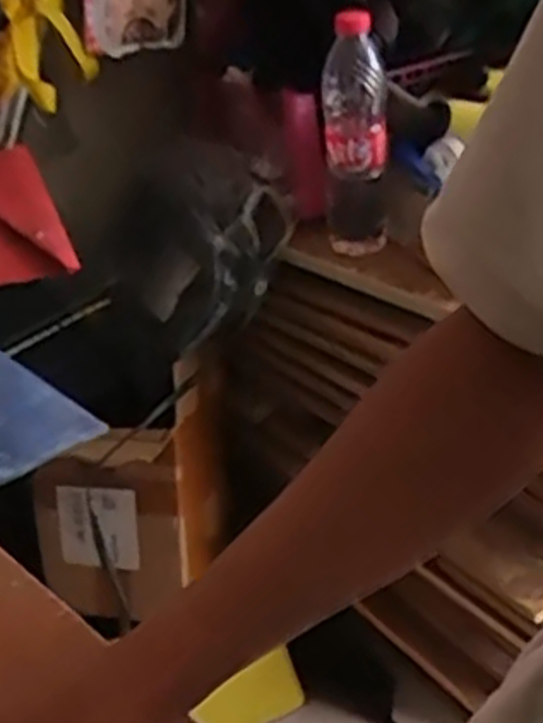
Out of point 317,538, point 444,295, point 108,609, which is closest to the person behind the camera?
point 317,538

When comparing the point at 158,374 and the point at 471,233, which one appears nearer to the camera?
the point at 471,233

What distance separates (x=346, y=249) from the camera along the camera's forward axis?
110.8cm

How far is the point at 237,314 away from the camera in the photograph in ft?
3.65

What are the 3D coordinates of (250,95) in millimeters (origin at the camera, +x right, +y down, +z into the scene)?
(-26, -316, 1241)

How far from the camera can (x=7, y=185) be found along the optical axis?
1083 millimetres

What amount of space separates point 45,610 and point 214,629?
16.9cm

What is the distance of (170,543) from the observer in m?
1.19

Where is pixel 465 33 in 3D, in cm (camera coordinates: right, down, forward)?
(21.7, -36.4, 117.8)

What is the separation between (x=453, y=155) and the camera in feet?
3.42

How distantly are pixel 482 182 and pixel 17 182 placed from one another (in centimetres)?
76.7

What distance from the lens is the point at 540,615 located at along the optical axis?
3.309 feet

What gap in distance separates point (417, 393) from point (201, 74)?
0.92 metres

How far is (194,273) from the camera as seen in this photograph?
1151mm

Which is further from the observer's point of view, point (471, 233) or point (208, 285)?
point (208, 285)

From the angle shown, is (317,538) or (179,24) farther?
(179,24)

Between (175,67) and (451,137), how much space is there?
1.280 feet

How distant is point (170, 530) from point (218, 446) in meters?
0.13

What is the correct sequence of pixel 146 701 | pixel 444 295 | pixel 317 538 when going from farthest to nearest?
pixel 444 295, pixel 317 538, pixel 146 701

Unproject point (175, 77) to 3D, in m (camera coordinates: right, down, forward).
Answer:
(-0.118, -0.342, 1.259)

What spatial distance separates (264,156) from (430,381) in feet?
2.30

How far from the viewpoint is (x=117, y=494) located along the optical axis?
3.846 feet

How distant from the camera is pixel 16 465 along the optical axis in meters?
0.67
